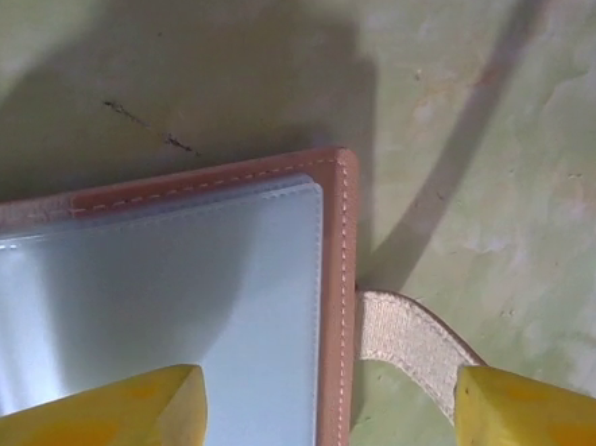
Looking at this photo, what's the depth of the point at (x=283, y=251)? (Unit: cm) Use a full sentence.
In camera coordinates, the point at (x=283, y=251) has a depth of 11 centimeters.
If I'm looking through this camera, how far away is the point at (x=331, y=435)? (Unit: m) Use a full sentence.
The point at (x=331, y=435) lies at roughly 0.14 meters from the camera.
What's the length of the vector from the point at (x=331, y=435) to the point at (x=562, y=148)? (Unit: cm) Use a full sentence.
The distance of the point at (x=331, y=435) from the point at (x=562, y=148) is about 12 centimeters.
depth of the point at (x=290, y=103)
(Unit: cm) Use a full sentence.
In camera coordinates, the point at (x=290, y=103) has a depth of 11 centimeters.
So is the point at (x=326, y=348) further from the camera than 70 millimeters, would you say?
Yes
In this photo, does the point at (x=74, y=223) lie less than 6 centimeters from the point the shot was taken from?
No
